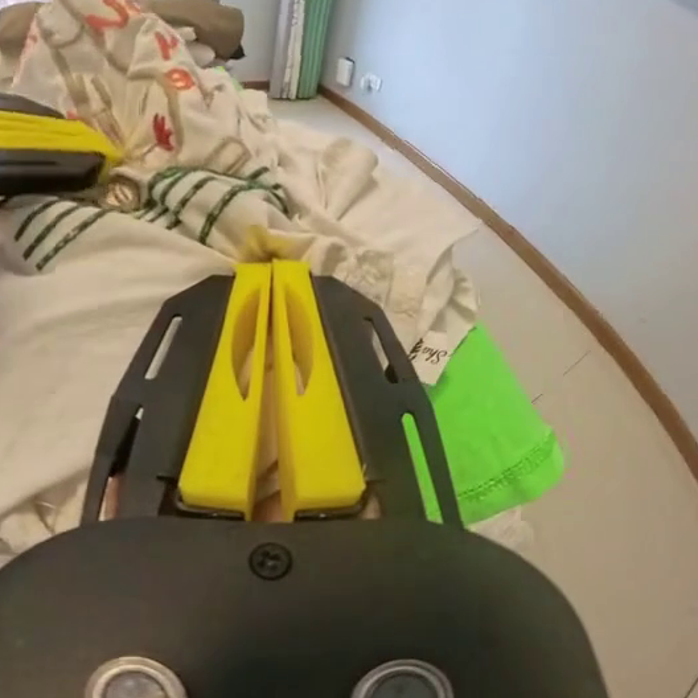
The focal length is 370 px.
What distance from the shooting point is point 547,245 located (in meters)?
1.853

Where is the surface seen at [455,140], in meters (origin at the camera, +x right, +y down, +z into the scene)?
(0.693, -1.211, 2.004)

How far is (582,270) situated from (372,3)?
7.153 ft

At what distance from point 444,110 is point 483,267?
39.58 inches

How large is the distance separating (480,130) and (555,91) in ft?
1.700

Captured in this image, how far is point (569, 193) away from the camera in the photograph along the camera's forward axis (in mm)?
1623

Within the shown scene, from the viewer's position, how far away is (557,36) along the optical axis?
1.231 m

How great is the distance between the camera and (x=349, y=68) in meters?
2.312

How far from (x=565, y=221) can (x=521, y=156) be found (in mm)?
409

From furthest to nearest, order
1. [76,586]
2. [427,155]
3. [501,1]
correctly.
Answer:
[427,155], [501,1], [76,586]

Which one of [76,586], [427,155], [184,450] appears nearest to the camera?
[76,586]

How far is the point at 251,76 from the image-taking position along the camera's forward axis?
2350 millimetres

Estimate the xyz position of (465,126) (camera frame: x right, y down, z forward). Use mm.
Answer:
(740, -1249, 1898)

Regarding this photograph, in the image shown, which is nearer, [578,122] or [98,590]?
[98,590]

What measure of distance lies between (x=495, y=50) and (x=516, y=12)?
0.248 m

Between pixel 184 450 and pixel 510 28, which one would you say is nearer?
pixel 184 450

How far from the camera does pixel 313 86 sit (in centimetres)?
252.9

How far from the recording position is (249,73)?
2.323 metres

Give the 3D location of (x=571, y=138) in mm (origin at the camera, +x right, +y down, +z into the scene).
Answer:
(1136, -936, 1472)

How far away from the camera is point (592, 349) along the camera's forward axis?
1732 mm

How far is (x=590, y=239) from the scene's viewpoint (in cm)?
164.2

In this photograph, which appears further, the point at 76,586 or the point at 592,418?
the point at 592,418

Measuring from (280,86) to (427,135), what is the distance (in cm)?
125.8
